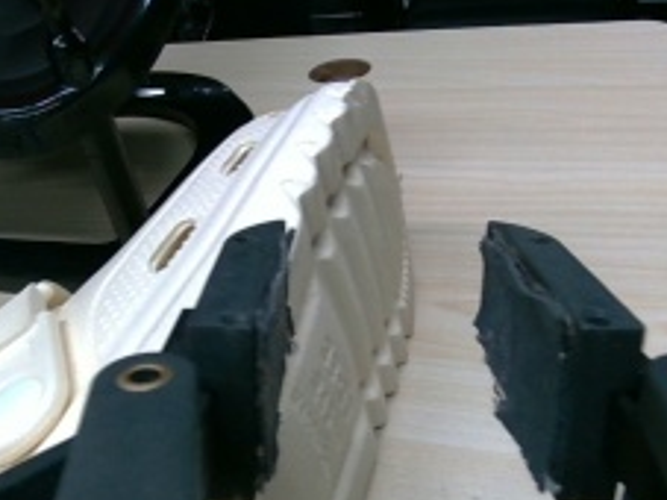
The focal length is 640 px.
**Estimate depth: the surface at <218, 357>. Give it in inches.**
3.0 in

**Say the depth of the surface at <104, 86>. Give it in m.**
0.245 m

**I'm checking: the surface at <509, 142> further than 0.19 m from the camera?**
yes

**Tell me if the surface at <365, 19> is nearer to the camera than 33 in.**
no

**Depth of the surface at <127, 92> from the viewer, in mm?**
254 mm

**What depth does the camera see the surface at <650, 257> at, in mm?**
281 mm

